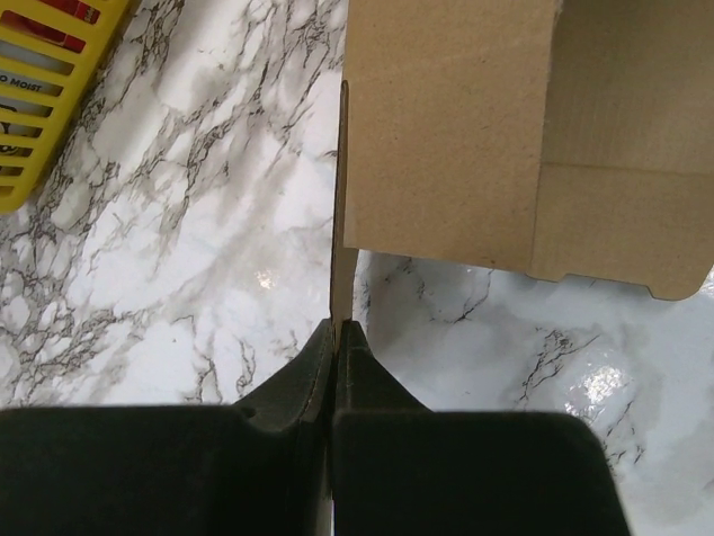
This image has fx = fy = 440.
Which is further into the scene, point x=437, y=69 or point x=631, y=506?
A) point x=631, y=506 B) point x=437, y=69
A
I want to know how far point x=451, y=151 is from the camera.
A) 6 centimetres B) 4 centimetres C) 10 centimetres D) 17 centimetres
C
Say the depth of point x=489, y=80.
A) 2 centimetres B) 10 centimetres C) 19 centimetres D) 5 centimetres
B
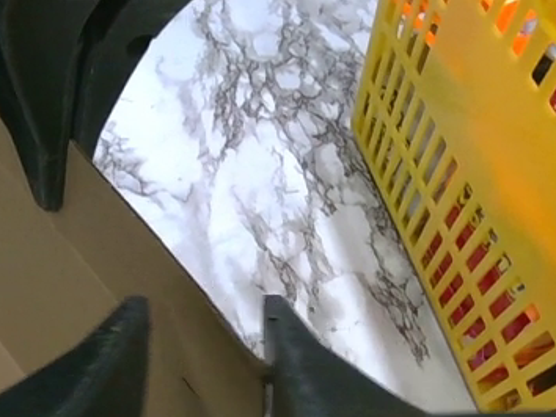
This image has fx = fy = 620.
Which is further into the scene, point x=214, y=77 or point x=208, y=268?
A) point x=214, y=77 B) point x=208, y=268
A
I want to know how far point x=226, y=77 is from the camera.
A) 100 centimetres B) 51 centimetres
B
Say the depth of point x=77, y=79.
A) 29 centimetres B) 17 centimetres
B
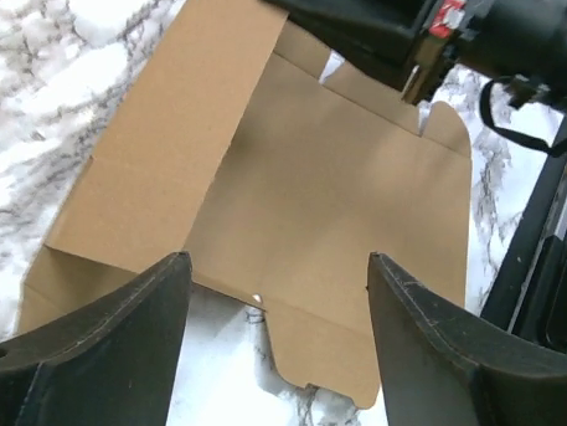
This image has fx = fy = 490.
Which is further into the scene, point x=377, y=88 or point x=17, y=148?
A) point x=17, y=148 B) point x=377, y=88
B
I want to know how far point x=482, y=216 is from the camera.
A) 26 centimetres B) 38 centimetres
B
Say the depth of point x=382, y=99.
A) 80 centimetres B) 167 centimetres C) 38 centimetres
C
